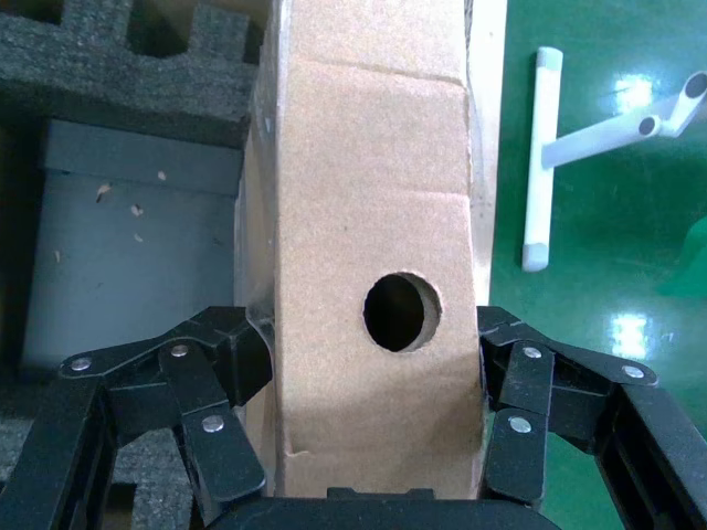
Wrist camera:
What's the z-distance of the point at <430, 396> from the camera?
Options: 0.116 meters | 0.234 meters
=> 0.116 meters
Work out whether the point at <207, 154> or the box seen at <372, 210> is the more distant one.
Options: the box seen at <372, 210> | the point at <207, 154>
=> the point at <207, 154>
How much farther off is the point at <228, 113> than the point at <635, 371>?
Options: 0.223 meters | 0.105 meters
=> 0.223 meters
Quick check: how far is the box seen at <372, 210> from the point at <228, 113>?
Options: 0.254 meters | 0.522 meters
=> 0.254 meters
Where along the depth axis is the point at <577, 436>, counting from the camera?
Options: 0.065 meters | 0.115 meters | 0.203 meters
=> 0.115 meters
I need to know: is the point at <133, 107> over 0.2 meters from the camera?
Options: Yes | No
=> Yes
